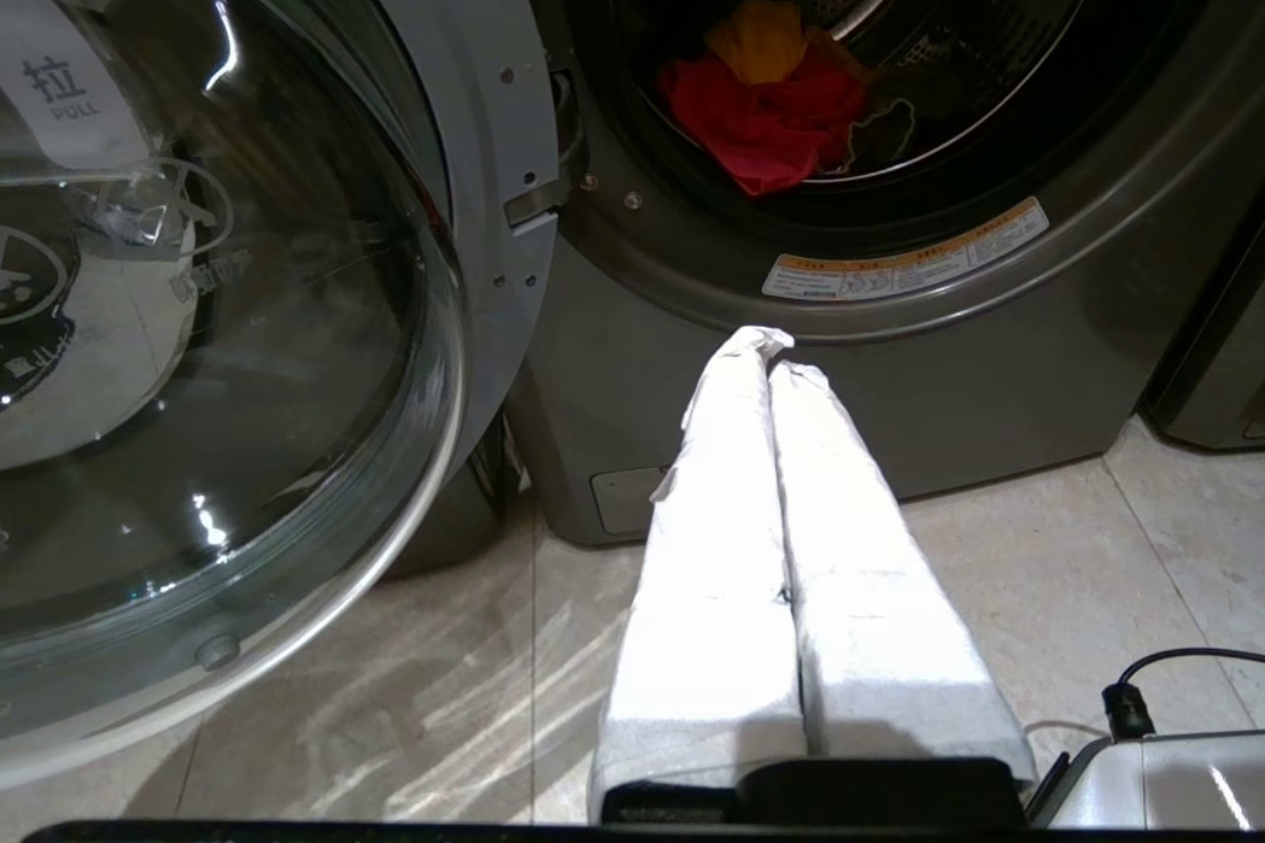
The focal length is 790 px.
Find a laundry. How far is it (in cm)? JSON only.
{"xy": [771, 127], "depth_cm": 69.7}
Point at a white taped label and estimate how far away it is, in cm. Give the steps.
Position in the image: (803, 277)
Edge pixels: (764, 292), (1047, 227)
Size in pixels = √((1047 − 764)² + (292 − 227)²) = 290 px
Actual size ≈ 23.4 cm
Distance from the camera = focal length × actual size ÷ size in pixels = 790 × 23.4 ÷ 290 = 63.7 cm
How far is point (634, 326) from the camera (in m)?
0.609
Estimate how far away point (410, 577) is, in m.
0.845
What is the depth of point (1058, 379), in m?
0.753
